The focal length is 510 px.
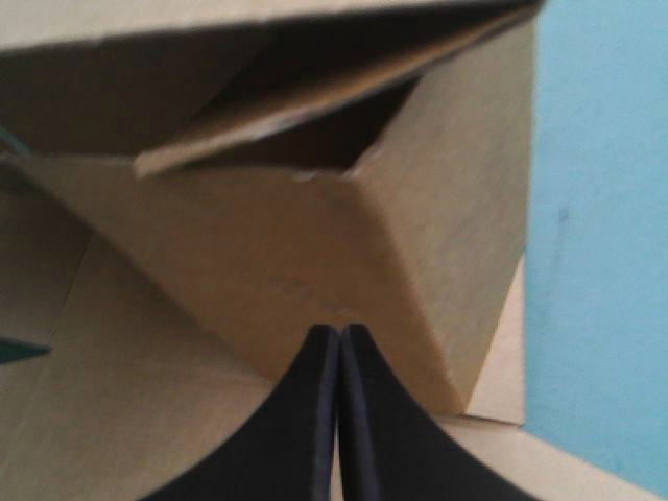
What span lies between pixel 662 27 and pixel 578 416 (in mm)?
239

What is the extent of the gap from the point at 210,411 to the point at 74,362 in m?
0.102

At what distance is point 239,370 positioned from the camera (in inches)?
11.66

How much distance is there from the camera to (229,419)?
286mm

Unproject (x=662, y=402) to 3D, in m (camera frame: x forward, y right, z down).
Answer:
(0.233, 0.148, 0.079)

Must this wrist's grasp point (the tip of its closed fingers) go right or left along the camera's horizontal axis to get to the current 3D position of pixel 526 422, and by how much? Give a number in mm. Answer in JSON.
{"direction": "right", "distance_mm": 90}

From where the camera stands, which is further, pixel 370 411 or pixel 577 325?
pixel 577 325

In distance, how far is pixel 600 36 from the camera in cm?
32.5

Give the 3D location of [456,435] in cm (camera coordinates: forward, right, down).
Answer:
(24.9, 5.9, 10.1)

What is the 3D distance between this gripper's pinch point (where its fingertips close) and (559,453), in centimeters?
16.7

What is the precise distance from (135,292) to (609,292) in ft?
0.911

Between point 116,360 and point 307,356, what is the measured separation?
0.260m

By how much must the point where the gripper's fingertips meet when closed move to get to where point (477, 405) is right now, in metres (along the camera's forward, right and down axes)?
(0.130, 0.069, 0.055)

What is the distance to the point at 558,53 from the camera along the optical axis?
12.84 inches

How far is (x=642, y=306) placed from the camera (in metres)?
0.251

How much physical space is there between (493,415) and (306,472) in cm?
20.8

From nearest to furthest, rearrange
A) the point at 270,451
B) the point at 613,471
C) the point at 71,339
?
the point at 270,451 → the point at 613,471 → the point at 71,339

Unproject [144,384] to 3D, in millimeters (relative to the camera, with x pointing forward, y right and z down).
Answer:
(308, -111, 94)

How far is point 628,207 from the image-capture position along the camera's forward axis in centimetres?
27.3

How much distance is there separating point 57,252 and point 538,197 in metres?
0.311

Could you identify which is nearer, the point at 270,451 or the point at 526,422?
the point at 270,451

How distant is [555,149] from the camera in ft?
0.977

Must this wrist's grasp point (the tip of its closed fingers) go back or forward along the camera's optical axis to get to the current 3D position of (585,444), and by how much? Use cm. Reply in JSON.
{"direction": "forward", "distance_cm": 11.2}

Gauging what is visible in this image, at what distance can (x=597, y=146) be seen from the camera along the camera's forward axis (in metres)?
0.292

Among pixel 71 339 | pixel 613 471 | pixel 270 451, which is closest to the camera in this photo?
pixel 270 451

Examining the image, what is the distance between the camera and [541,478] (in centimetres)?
23.3
